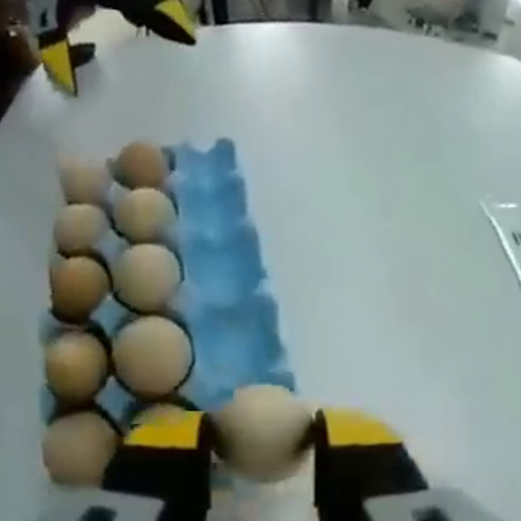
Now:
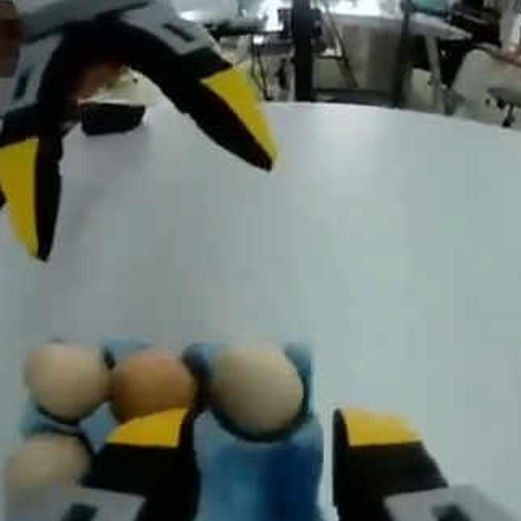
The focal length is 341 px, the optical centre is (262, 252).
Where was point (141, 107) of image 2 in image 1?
[91, 44]
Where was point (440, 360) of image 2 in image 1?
[322, 156]
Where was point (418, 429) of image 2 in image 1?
[310, 190]
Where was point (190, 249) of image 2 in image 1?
[149, 122]
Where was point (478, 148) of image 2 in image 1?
[363, 45]
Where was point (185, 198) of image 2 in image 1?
[140, 96]
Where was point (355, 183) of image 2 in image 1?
[259, 72]
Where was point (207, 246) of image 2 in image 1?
[161, 118]
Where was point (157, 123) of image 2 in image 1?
[107, 56]
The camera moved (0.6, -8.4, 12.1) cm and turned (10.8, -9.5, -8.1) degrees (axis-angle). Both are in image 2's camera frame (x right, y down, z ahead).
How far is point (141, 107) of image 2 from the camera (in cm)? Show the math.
Match in image 1: (91, 44)
Lens distortion: too large to triangulate
Estimated depth: about 41.0 cm
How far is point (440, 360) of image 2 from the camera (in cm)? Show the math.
Match in image 1: (322, 156)
Lens distortion: too large to triangulate
Estimated depth: about 17.5 cm
